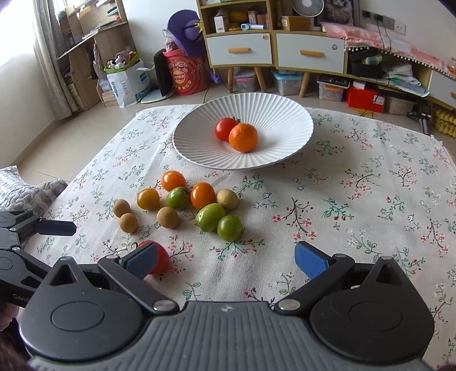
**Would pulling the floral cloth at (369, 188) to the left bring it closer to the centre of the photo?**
yes

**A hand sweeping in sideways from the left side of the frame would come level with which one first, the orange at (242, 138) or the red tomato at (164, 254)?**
the red tomato

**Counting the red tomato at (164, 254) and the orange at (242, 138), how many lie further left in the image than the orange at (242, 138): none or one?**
one

